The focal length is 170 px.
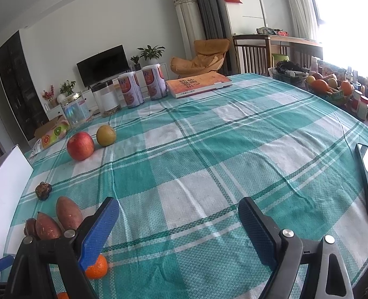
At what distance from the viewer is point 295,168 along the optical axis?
199 mm

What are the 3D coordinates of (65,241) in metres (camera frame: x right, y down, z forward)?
(-0.058, 0.045, 0.057)

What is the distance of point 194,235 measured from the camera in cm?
16.0

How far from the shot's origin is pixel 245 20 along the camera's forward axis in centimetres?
183.0

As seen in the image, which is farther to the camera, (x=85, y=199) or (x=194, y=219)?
(x=85, y=199)

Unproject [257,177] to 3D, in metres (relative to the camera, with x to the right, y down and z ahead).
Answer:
(0.099, 0.037, 0.207)

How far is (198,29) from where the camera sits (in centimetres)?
218.0

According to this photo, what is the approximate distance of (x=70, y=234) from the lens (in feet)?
0.208

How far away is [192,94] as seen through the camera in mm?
509

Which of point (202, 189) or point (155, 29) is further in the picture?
point (155, 29)

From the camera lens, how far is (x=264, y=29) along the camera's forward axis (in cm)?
164.4

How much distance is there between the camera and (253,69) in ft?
6.386

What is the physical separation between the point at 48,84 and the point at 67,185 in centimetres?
316.0

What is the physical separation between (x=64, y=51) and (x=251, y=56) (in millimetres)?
3019

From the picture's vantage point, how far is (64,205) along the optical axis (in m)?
0.178

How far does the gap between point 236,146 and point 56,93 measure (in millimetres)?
3307

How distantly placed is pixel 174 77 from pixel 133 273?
3.000m

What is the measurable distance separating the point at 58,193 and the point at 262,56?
7.392 feet

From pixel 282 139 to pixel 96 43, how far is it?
3.073 m

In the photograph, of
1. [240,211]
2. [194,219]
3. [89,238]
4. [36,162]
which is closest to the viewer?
[89,238]

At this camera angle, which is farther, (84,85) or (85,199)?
(84,85)

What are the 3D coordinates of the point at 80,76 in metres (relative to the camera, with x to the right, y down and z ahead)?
(-1.809, -1.309, 2.300)

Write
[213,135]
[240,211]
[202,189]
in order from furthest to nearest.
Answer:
[213,135] → [202,189] → [240,211]
